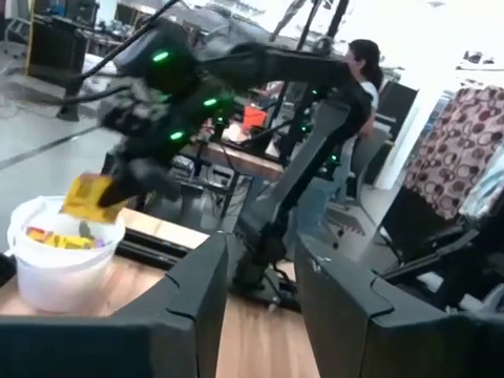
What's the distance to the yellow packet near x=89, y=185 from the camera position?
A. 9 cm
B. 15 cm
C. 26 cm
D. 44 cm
D
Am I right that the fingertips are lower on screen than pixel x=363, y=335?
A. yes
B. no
B
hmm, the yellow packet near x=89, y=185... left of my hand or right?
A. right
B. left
B
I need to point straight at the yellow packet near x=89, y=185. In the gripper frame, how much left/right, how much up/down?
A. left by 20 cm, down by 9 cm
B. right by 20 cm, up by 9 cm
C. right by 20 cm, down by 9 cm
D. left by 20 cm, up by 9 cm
A
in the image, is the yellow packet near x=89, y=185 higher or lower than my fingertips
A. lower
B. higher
B
